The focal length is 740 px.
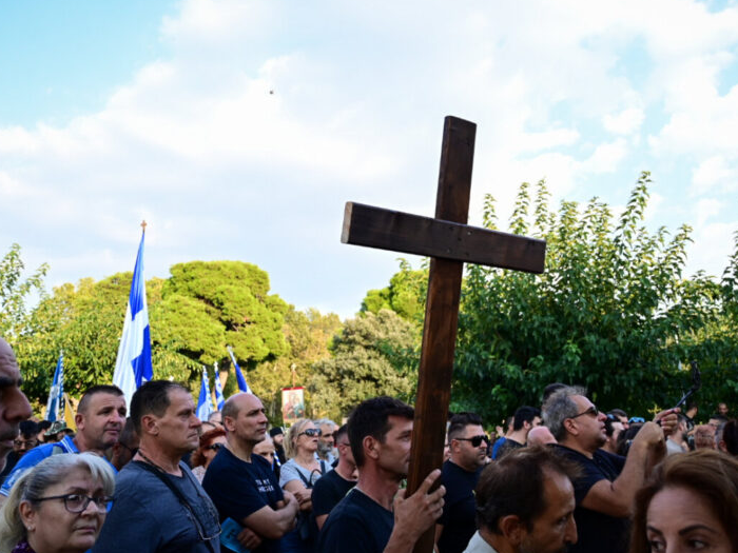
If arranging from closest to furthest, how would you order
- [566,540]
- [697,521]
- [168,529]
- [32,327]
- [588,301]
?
1. [697,521]
2. [566,540]
3. [168,529]
4. [588,301]
5. [32,327]

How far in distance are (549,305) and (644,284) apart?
175 cm

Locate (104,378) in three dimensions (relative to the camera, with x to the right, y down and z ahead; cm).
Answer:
(-800, 310, 2298)

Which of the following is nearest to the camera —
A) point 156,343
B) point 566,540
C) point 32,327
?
point 566,540

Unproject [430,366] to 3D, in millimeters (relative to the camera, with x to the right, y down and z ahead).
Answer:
(265, 382, 3150)

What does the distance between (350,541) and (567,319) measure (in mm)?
10526

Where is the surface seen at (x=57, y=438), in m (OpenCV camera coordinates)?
(-3.46, 1.80, 8.46)

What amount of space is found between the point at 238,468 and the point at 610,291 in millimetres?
10067

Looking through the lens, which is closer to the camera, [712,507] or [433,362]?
[712,507]

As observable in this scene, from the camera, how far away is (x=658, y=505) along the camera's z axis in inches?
81.3

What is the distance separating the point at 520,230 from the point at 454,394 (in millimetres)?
3576

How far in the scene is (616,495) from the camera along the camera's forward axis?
3.90 m

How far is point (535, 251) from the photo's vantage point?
143 inches

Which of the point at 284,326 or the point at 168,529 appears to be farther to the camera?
the point at 284,326

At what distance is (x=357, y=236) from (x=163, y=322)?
3225 centimetres

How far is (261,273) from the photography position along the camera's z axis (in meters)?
53.6

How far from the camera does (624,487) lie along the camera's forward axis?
12.8ft

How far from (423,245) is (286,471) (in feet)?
14.0

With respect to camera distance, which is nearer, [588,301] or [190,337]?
[588,301]

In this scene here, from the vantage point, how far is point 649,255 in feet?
44.7

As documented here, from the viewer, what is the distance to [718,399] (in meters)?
12.3

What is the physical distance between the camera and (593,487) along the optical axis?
3977 millimetres

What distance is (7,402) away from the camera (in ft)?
6.92
